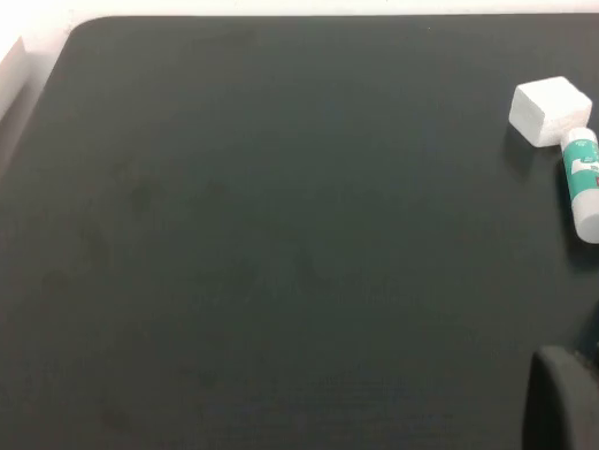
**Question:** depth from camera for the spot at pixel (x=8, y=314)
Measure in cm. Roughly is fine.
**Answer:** 33 cm.

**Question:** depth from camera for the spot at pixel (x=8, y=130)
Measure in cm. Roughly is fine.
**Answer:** 59 cm.

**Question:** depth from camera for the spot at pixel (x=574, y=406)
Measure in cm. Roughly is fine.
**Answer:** 9 cm.

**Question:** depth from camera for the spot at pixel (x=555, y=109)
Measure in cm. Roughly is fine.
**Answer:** 42 cm.

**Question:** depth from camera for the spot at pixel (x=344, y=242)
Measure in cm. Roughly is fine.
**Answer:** 36 cm.

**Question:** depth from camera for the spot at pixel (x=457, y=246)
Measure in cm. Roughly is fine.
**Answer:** 36 cm.

